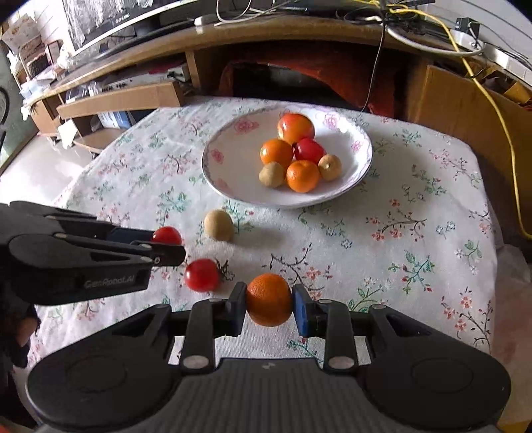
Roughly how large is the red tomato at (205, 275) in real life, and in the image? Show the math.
Actual size ≈ 2.8 cm
Endpoints: (184, 275), (219, 275)
Size in the image = 219 - 184 = 35 px
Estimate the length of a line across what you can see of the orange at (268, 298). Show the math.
Actual size ≈ 2.8 cm
Endpoints: (267, 273), (270, 326)
Size in the image = sqrt((270 - 267)^2 + (326 - 273)^2) = 53 px
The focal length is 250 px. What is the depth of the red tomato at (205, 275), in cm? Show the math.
Depth = focal length * actual size / size in the image = 250 * 2.8 / 35 = 20.0 cm
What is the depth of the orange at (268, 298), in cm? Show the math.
Depth = focal length * actual size / size in the image = 250 * 2.8 / 53 = 13.2 cm
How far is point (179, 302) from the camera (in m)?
0.195
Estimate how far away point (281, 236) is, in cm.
22.0
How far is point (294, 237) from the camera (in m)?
0.217
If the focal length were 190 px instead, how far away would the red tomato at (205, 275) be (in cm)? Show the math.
Depth = focal length * actual size / size in the image = 190 * 2.8 / 35 = 15.2 cm
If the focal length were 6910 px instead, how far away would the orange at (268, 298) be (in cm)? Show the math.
Depth = focal length * actual size / size in the image = 6910 * 2.8 / 53 = 365.1 cm
